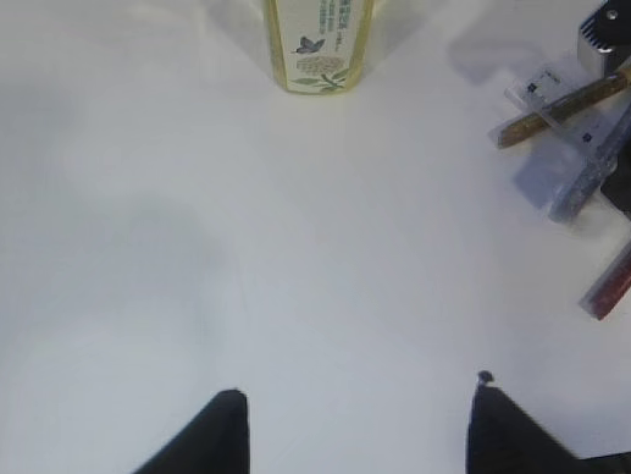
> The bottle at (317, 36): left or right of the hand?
Looks like left.
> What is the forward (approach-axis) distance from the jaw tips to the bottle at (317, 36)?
About 0.249 m, forward only.
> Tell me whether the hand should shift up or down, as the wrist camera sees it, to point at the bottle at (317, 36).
It's up.
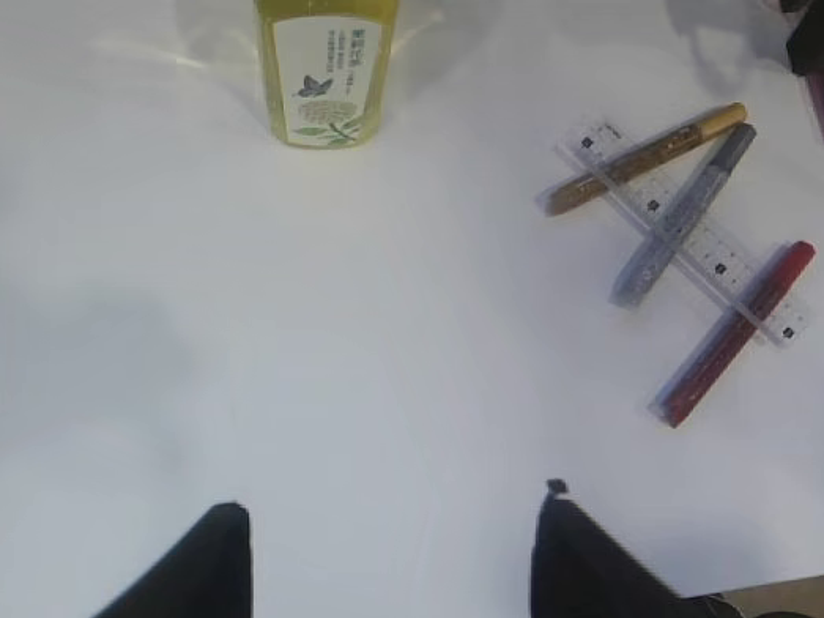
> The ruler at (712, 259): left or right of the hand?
Looks like right.
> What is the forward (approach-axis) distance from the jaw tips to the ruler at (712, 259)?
About 0.331 m, forward only.
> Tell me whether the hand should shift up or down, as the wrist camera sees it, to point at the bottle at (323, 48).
It's up.
